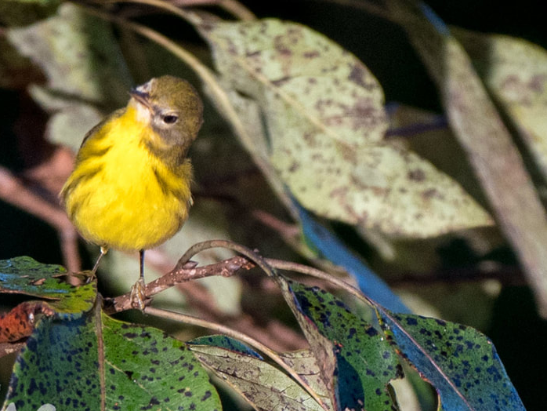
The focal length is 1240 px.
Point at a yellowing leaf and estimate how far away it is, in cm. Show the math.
Position in the image: (329, 130)
Opposite edges: (202, 22), (448, 231)
Span in pixels = sqrt((448 - 202)^2 + (231 - 22)^2) = 323 px
True span ≈ 11.5 cm
Distance = focal length * true span / span in pixels = 1240 * 11.5 / 323 = 44.1 cm
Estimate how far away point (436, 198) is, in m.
0.436
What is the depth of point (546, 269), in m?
0.419
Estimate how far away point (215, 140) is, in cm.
54.8
